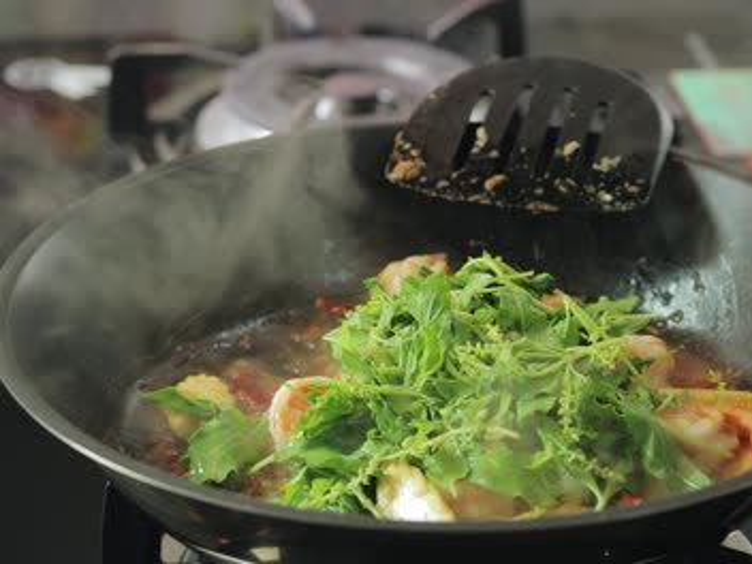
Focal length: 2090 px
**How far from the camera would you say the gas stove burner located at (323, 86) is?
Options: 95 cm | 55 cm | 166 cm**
95 cm

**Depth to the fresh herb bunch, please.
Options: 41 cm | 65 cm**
65 cm

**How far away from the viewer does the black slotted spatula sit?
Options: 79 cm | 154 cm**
79 cm

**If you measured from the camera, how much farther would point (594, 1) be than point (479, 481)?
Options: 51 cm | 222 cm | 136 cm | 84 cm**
51 cm

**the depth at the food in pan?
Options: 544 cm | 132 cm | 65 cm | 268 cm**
65 cm

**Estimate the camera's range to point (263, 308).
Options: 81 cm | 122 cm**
81 cm

